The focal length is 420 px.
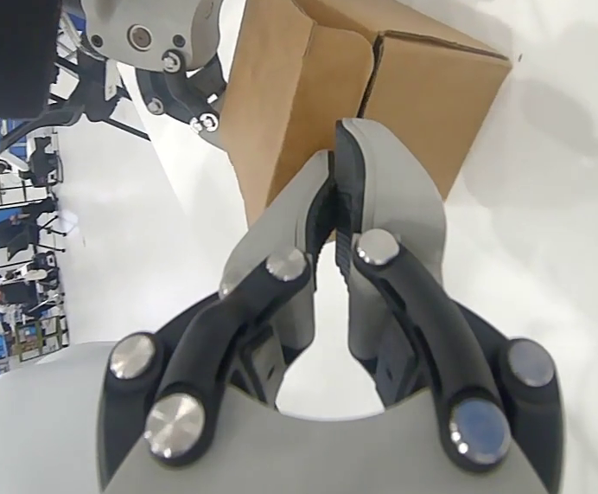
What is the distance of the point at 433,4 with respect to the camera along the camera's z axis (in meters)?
0.174

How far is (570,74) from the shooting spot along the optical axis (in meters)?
0.140

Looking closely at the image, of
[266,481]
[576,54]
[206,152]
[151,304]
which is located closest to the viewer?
[266,481]

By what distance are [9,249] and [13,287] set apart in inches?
18.97

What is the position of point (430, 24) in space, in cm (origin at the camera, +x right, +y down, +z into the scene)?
(5.8, -9.2, 15.7)

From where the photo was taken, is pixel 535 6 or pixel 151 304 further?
pixel 151 304

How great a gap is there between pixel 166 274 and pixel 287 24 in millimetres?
2683

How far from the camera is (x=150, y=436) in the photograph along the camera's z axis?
2.53 inches

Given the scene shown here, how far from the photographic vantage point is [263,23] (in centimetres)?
14.3

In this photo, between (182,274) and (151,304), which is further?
(151,304)

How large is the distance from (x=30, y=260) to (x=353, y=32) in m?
6.218

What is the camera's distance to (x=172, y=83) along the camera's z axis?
0.184 meters

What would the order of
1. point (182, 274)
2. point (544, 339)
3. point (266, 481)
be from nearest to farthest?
point (266, 481)
point (544, 339)
point (182, 274)

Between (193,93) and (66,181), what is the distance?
5162 millimetres

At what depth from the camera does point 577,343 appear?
0.170 meters

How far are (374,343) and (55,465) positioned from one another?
44.0 centimetres

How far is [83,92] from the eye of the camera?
70.77 inches

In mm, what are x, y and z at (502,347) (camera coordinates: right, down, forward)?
(35, 17, 74)

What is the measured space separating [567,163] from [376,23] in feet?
0.301

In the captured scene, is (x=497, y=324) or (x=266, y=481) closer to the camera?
(x=266, y=481)

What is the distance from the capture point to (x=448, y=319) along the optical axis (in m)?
0.073

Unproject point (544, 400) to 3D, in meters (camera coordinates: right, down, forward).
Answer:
(0.038, 0.023, 0.068)

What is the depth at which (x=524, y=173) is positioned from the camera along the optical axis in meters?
0.166
